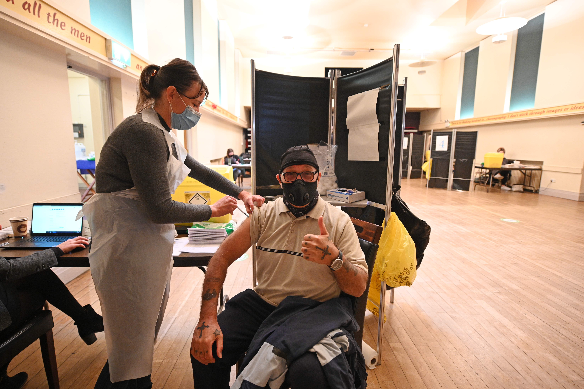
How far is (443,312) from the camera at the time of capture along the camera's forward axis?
7.73 ft

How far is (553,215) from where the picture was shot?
5.57 meters

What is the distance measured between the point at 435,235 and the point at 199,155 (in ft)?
17.6

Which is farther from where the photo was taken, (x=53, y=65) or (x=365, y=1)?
(x=365, y=1)

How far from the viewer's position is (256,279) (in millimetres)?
1459

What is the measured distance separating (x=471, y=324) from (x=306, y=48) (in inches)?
466

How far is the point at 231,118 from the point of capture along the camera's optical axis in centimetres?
955

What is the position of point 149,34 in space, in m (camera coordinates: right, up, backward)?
(-2.24, 2.51, -4.55)

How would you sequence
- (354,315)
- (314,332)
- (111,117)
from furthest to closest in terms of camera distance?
(111,117), (354,315), (314,332)

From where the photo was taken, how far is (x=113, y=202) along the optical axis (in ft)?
3.65

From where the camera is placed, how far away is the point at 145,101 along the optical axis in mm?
1220

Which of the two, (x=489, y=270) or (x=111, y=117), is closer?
(x=489, y=270)

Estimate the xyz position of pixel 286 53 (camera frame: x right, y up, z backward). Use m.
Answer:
(-0.23, 5.90, -12.12)

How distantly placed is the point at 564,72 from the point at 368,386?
9.89 metres

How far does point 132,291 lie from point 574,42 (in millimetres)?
10717

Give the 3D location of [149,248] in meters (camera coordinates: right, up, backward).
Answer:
(-0.58, -0.22, -1.17)

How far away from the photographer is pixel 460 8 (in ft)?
27.3

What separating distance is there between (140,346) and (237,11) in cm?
929

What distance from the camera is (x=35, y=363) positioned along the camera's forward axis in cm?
174

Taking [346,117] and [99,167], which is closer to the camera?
[99,167]

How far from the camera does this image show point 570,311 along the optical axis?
7.74ft

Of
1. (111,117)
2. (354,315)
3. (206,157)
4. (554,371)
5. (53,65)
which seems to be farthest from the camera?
(206,157)

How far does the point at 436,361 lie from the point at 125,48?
14.6 ft
